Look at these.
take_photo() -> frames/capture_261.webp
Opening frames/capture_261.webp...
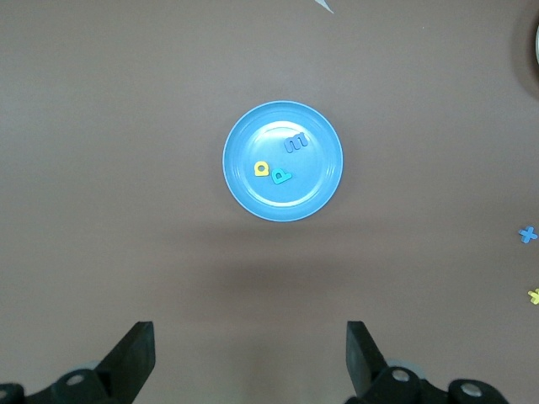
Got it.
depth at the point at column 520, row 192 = 559 millimetres.
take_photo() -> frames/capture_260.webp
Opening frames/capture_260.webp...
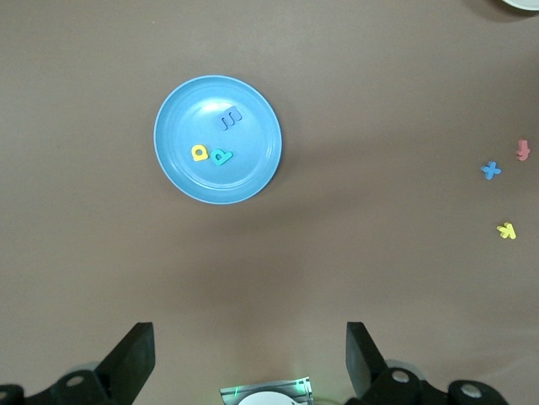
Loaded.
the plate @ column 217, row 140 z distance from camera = 519 millimetres.
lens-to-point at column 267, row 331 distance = 636 millimetres.
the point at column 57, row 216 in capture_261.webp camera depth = 578 millimetres.
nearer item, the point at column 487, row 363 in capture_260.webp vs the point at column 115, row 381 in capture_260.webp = The point at column 115, row 381 in capture_260.webp.
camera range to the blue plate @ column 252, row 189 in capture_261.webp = 560 millimetres.
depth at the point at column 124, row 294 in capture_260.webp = 610 millimetres.
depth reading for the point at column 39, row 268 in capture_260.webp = 592 millimetres.
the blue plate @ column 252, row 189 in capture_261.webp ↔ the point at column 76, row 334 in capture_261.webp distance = 435 millimetres.
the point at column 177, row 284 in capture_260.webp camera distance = 603 millimetres.
